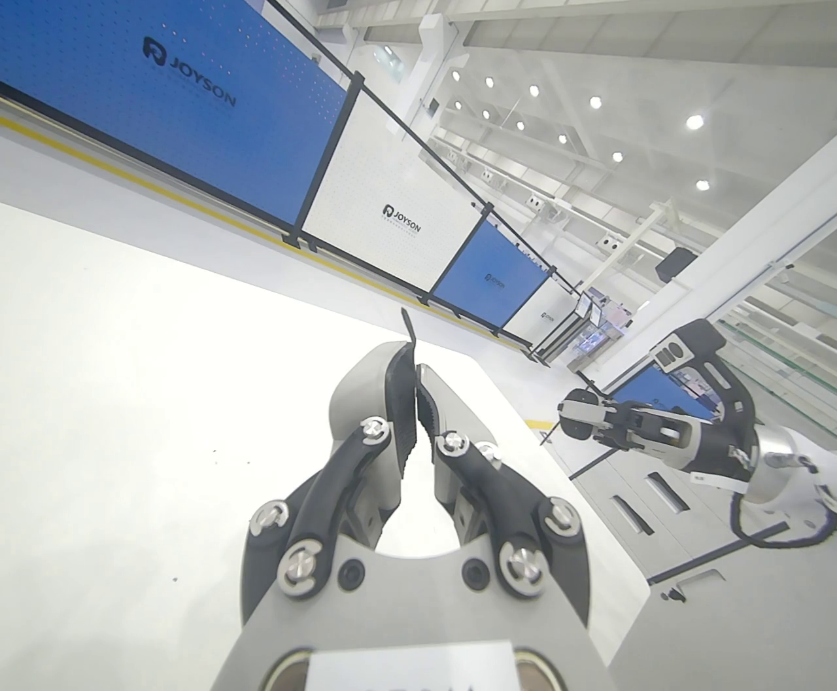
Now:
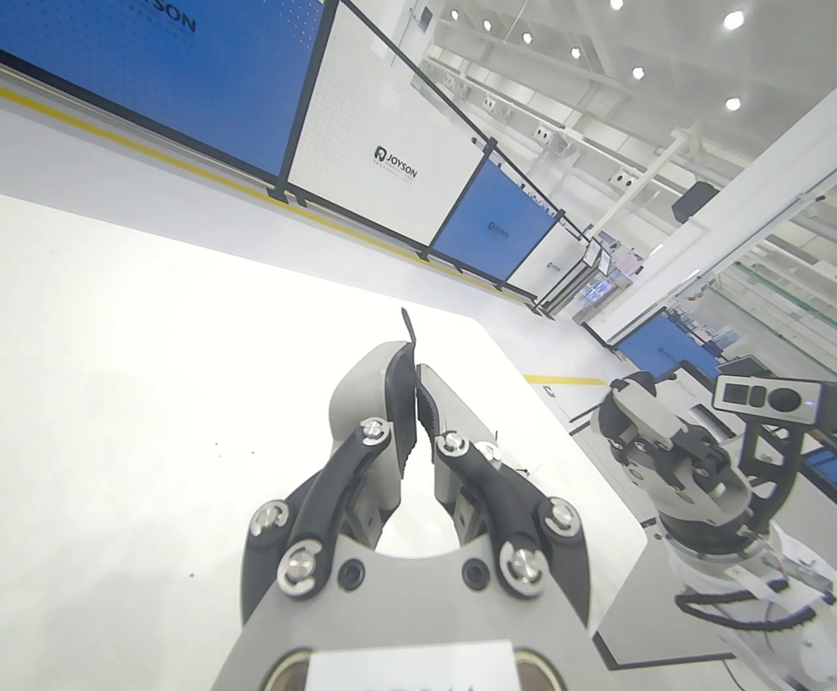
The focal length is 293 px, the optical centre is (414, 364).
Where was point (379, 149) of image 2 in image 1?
[387, 207]
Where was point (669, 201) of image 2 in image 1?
[652, 263]
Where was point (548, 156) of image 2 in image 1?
[540, 221]
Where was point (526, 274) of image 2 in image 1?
[521, 322]
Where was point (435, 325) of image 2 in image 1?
[435, 361]
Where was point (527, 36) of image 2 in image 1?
[520, 124]
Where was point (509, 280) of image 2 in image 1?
[505, 327]
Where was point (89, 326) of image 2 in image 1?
[112, 332]
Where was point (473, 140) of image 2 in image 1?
[472, 204]
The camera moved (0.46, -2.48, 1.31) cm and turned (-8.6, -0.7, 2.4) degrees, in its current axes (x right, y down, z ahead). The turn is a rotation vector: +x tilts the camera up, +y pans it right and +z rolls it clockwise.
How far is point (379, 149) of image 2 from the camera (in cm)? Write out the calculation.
Same point in image 1: (387, 207)
Lens distortion: small
Without the rotation = (387, 207) rotated by (8.6, 0.7, -2.4) degrees = (380, 147)
Shift in y = 147 - 149 = -2 px, too small to triangulate
Estimated depth ≈ 184.3 cm
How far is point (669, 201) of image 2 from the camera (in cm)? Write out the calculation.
Same point in image 1: (652, 263)
Lens distortion: small
Without the rotation = (652, 263) rotated by (8.6, 0.7, -2.4) degrees = (669, 198)
Shift in y = 198 - 201 = -3 px, too small to triangulate
Estimated depth ≈ 363.4 cm
